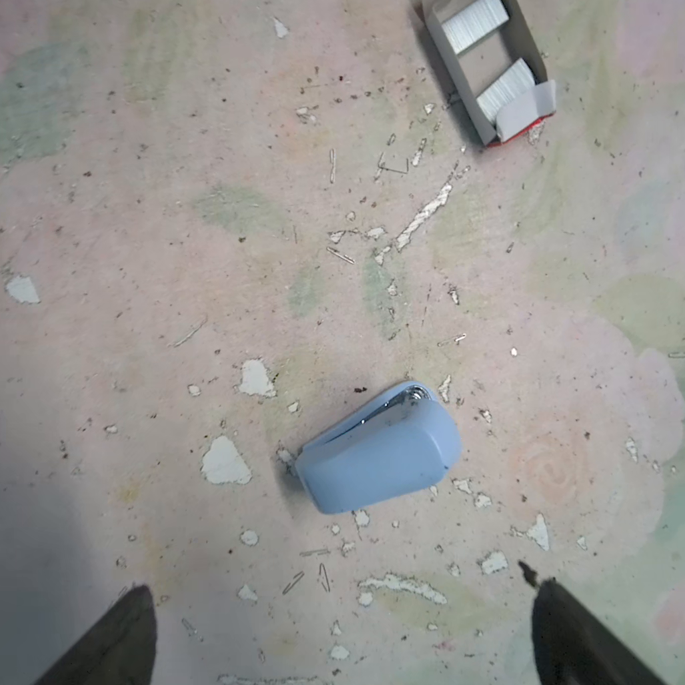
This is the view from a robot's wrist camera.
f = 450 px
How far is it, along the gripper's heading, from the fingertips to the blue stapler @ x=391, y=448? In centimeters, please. 5.9 cm
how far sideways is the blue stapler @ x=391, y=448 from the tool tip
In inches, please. Right 0.7 in
